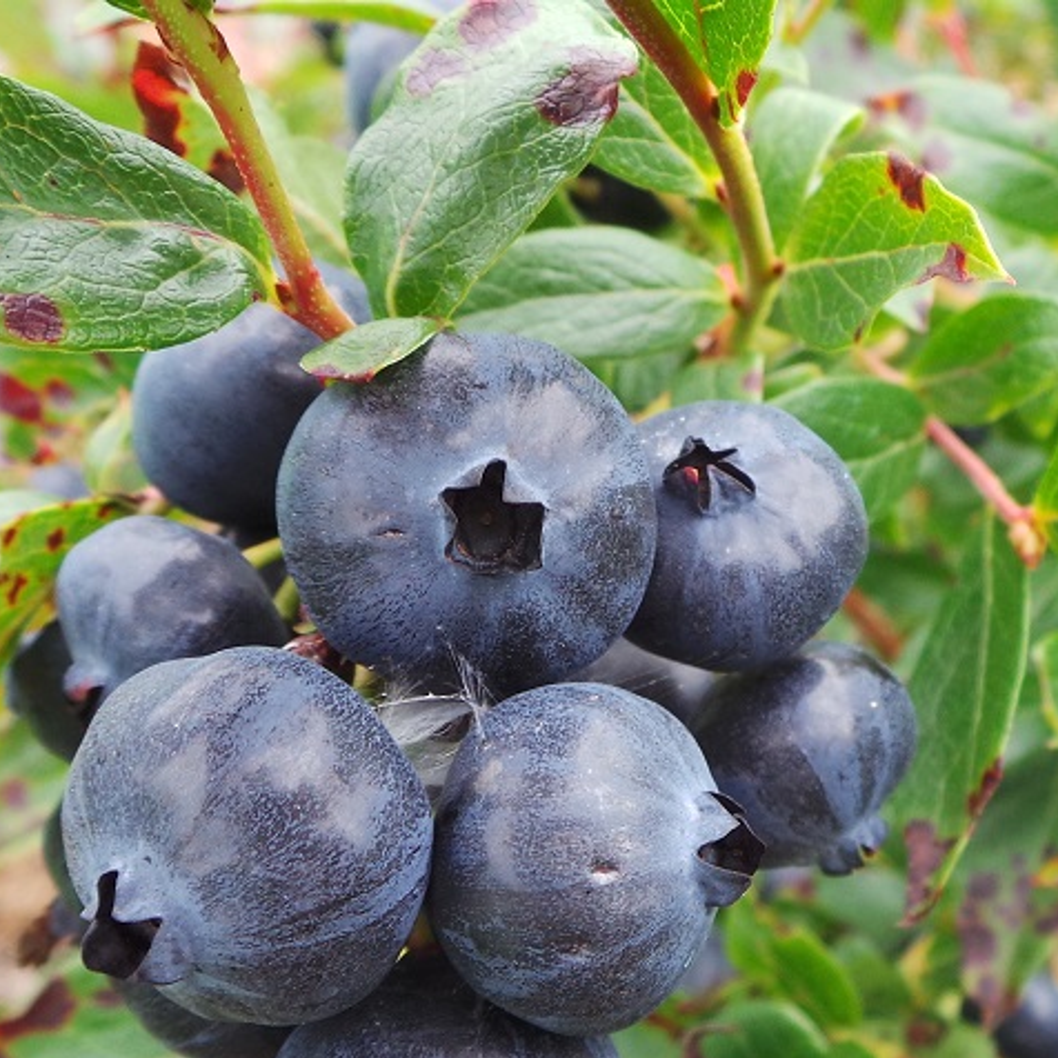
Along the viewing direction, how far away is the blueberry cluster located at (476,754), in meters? 0.083 m.
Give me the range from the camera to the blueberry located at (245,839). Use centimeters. 7.6 cm.
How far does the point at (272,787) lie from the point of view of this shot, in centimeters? 7.7 cm.
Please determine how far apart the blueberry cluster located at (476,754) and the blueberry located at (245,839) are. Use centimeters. 1.2 cm.
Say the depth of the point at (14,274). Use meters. 0.084 m.
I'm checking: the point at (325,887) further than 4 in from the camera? No.
